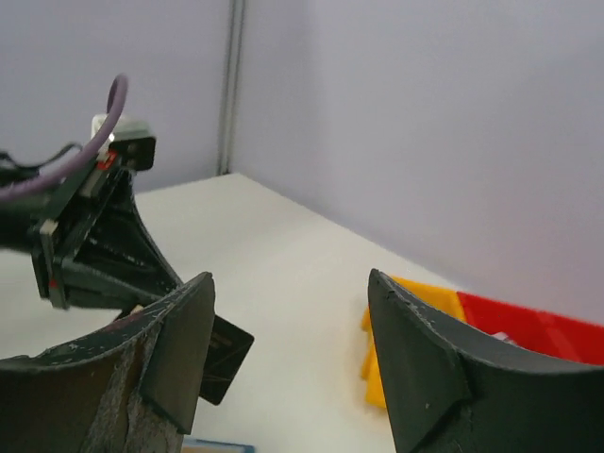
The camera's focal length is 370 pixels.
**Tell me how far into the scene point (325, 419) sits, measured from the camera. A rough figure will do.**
40 cm

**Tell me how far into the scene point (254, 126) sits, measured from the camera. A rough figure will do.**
93 cm

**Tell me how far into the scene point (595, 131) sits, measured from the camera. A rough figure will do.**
52 cm

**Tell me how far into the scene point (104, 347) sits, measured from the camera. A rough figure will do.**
7 cm

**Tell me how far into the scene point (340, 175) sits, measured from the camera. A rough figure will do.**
81 cm

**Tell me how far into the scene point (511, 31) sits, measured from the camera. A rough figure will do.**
54 cm

